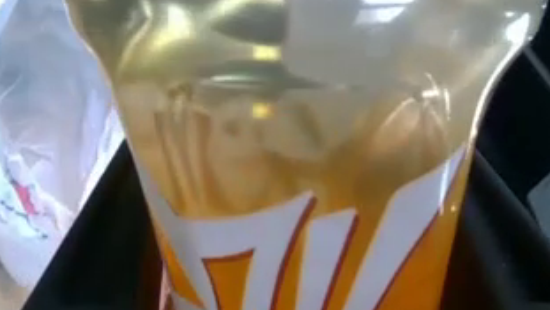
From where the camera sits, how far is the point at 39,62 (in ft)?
2.016

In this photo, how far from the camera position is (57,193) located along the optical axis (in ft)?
2.089

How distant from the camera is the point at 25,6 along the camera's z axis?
1.800ft

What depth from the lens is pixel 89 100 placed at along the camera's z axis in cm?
63.0

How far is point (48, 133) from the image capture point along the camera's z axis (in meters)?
0.641

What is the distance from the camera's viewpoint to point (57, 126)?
0.641 meters

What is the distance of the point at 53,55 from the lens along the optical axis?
2.015 ft

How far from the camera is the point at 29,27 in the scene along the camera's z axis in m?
0.582
